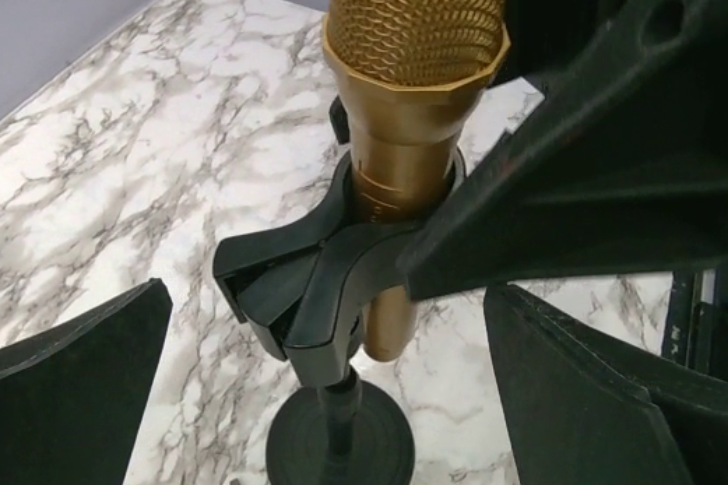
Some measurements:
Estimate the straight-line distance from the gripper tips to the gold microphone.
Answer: The gap is 6.9 centimeters.
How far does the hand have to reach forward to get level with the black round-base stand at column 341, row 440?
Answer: It's 4.5 centimeters.
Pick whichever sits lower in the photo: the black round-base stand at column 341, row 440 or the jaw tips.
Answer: The black round-base stand at column 341, row 440 is lower in the photo.
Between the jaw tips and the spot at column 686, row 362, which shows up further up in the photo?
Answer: The jaw tips are further up in the photo.
